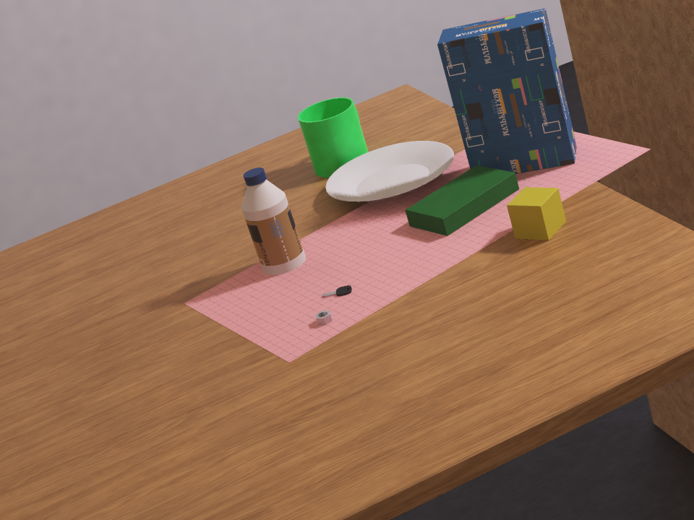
Camera distance of the point at (x=519, y=396)? Round it. -> About 1.5 metres.
Camera distance of the point at (x=384, y=155)? Round it. -> About 2.2 metres.
Camera distance of the box seen at (x=462, y=200)? Round it. -> About 2.0 metres.
